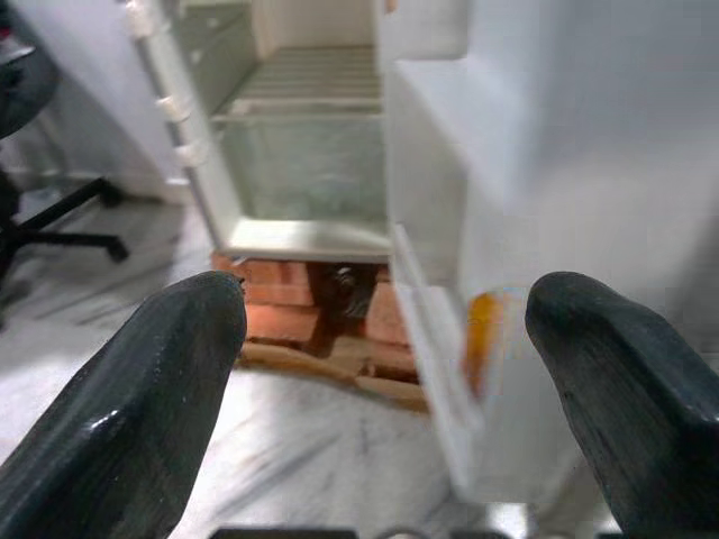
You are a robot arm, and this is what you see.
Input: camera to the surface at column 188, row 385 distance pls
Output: The camera is 7.1 cm from the surface at column 188, row 385.
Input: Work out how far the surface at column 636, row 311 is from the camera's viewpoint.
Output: The depth is 7.3 cm.
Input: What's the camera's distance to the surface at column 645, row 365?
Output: Depth: 6.4 cm.
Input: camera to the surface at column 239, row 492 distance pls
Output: It's about 79.3 cm away.
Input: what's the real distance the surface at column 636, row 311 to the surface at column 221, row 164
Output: About 84.5 cm apart.
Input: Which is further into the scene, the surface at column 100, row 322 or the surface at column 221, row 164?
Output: That would be the surface at column 100, row 322.
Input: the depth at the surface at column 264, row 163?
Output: Roughly 85.9 cm.
